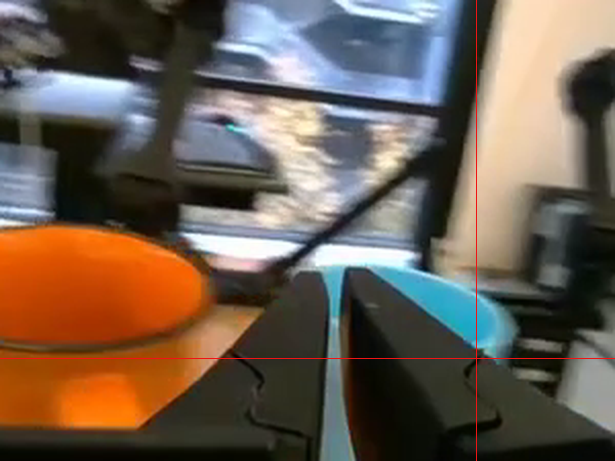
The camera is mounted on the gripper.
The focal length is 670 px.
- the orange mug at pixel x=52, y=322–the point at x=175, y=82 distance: 38 centimetres
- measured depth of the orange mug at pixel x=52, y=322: 27 centimetres
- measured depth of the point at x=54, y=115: 104 centimetres
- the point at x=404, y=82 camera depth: 355 centimetres
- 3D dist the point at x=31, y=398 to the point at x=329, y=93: 340 centimetres
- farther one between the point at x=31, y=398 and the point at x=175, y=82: the point at x=175, y=82
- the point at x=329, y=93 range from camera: 349 centimetres
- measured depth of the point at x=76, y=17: 48 centimetres
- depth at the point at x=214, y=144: 128 centimetres
